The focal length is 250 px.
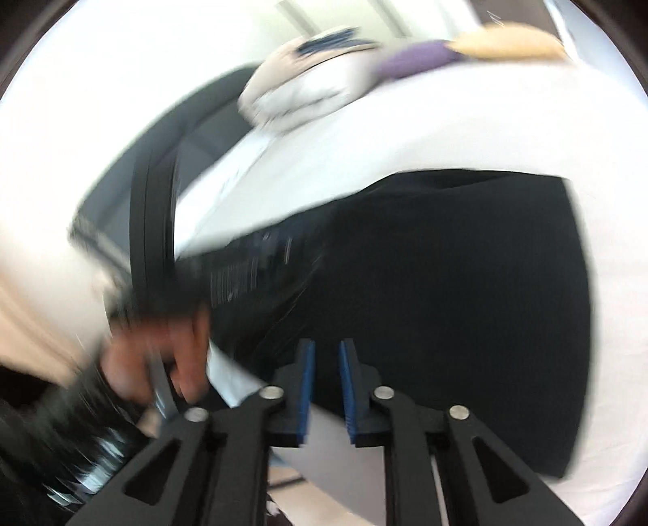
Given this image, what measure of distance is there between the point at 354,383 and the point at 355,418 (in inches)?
0.71

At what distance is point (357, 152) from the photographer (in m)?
0.460

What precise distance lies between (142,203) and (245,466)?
0.459 feet

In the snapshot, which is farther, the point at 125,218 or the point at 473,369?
the point at 125,218

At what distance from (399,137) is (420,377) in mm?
422

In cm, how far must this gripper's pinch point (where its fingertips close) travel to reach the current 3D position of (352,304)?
8.2

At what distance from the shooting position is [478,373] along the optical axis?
123 millimetres

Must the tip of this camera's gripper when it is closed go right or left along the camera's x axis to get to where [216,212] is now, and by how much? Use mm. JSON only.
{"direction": "left", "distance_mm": 418}

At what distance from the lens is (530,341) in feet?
0.364

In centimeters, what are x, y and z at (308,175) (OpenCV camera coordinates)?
(-4.2, -23.5, 53.5)

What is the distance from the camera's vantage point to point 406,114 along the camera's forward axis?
1.494ft

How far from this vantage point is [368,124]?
53.2 cm

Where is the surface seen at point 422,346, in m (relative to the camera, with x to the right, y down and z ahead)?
(0.063, 0.045, 0.154)

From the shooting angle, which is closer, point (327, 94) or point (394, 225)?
point (394, 225)

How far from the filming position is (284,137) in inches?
39.31

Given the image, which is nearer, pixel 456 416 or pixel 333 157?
pixel 456 416

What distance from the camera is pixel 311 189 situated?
0.473m

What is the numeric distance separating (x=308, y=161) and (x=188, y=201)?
28.87 inches

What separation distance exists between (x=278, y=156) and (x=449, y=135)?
672 mm

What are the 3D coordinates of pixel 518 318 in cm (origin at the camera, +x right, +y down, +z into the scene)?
(12.1, 2.5, 12.3)

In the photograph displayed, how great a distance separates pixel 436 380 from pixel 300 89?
1054mm

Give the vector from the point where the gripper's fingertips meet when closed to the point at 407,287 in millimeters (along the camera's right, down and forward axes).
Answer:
(61, -30, 59)

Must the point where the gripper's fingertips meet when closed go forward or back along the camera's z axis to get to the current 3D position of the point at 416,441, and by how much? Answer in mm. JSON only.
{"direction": "back", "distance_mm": 77}

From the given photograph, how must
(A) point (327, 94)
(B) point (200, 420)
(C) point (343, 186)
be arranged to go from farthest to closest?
(A) point (327, 94), (C) point (343, 186), (B) point (200, 420)

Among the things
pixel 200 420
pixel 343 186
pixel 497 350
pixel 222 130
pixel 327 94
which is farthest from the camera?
pixel 222 130

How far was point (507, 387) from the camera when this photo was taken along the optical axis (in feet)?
0.351

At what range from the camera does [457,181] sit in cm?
23.3
